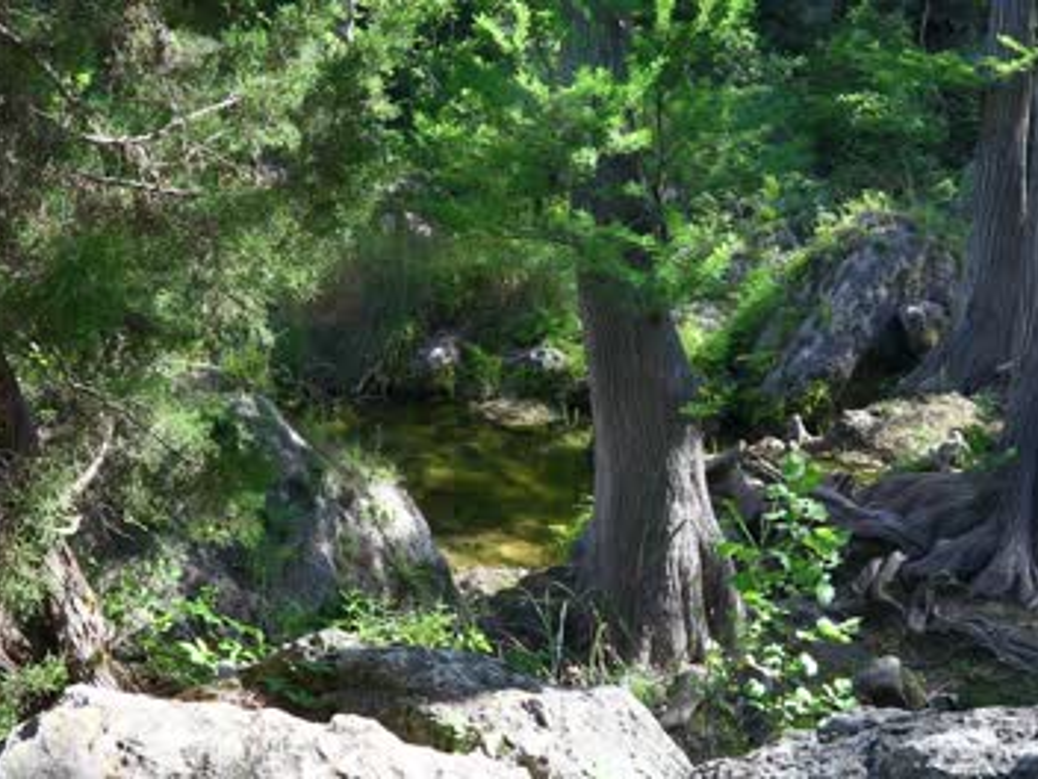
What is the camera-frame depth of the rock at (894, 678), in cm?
718.4
